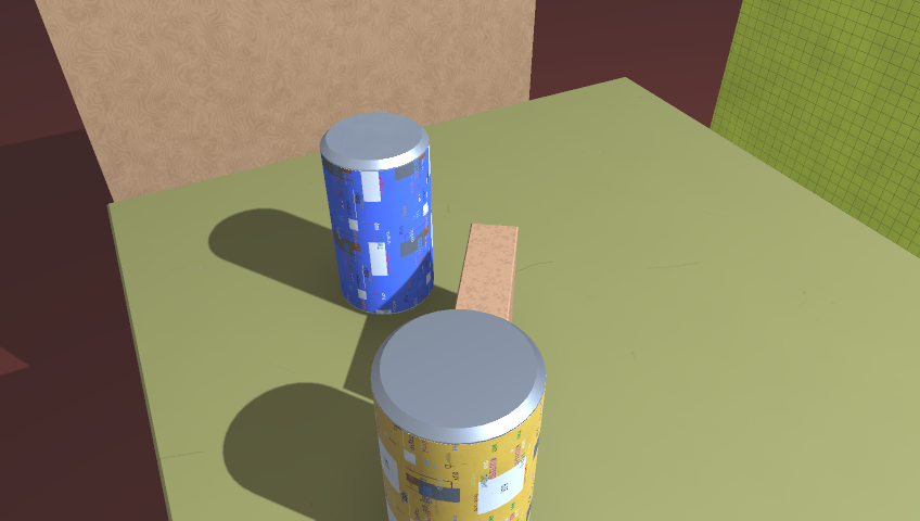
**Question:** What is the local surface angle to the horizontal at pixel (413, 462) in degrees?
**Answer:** 90

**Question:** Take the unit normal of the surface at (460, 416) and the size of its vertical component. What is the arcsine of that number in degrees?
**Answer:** 90

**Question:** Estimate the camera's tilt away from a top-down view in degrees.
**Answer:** 50

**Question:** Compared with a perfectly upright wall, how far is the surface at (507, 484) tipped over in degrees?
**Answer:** 0

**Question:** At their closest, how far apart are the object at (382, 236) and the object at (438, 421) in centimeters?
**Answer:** 10.9

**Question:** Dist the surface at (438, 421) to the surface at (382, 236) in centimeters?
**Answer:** 17.8

